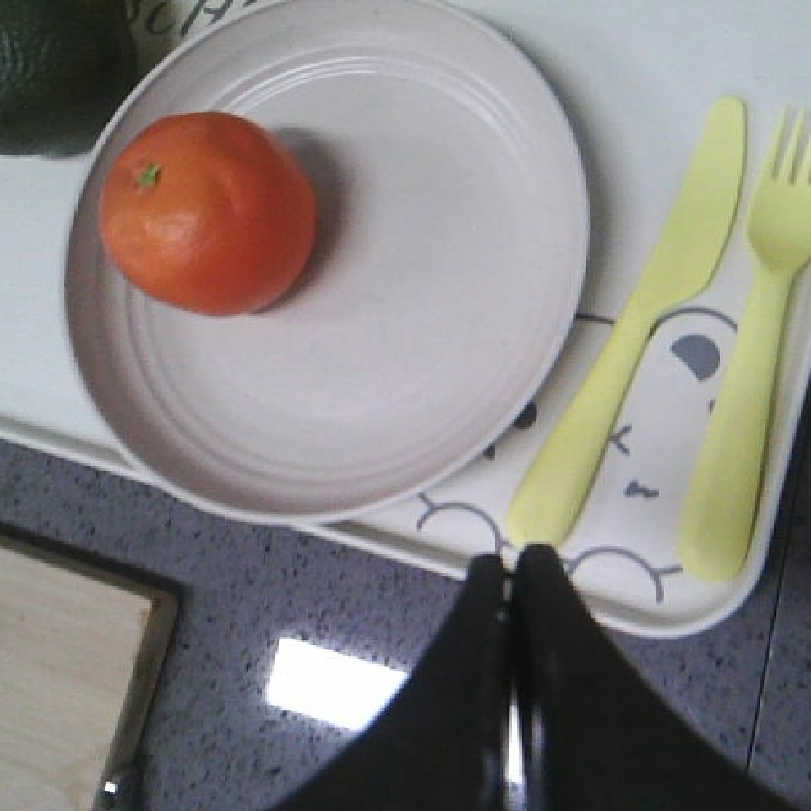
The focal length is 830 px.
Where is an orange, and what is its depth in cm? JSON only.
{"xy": [206, 203], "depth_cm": 26.6}
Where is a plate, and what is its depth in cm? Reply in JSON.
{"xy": [320, 406], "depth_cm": 30.9}
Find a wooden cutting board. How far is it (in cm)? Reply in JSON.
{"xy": [68, 634], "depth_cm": 30.0}
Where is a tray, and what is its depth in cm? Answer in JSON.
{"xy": [639, 71], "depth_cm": 30.3}
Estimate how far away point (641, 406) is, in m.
0.281
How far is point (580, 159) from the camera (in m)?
0.297
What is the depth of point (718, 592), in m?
0.261
